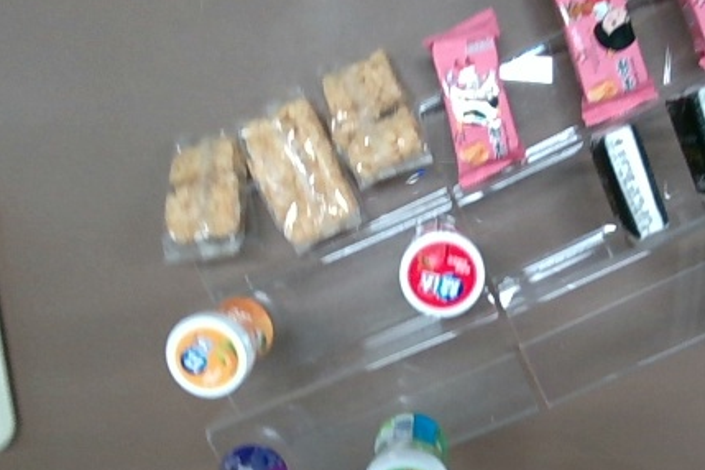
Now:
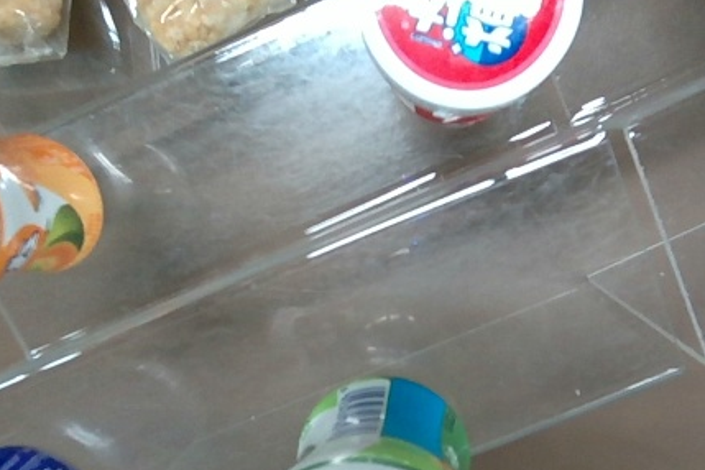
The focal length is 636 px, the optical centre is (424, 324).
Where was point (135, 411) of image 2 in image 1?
[290, 427]
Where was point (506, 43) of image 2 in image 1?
[455, 294]
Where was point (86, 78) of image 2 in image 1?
[240, 243]
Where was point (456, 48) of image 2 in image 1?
[437, 296]
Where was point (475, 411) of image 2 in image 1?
[457, 422]
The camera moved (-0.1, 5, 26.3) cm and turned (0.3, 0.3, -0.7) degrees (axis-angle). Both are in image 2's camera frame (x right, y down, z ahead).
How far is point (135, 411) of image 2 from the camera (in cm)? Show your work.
Match in image 1: (290, 427)
Lens distortion: small
Corrected for the turn = (290, 427) rotated by (-0.3, -0.3, 0.7) degrees = (285, 429)
Shift in x = 285 - 135 = 150 px
Pixels from centre = 285 - 424 = -139 px
Depth = (focal length * move right - pixels from centre * move ahead) / shift = (636 * (-0.1) - (-139) * 26.3) / 150 = (-63.6 - (-3655.7)) / 150 = 3592.1 / 150 = 23.9 cm
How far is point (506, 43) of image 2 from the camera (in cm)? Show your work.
Match in image 1: (455, 294)
Lens distortion: small
Corrected for the turn = (455, 294) rotated by (-0.3, -0.3, 0.7) degrees = (452, 298)
Shift in y = 298 - 43 = 255 px
Pixels from centre = 298 - 324 = -26 px
Depth = (focal length * move down - pixels from centre * move ahead) / shift = (636 * 5 - (-26) * 26.3) / 255 = (3180 - (-683.8)) / 255 = 3863.8 / 255 = 15.2 cm
